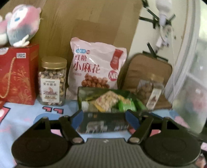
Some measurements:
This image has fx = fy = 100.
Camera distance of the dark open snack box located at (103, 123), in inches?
Approximately 9.2 inches.
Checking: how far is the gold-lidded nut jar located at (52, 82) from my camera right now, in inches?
Approximately 10.2 inches.
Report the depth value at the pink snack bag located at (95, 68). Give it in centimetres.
Approximately 33.4 centimetres.
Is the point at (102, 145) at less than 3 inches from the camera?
Yes.
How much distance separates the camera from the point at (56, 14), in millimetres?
Approximately 244 millimetres.
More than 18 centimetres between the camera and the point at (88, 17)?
Yes.
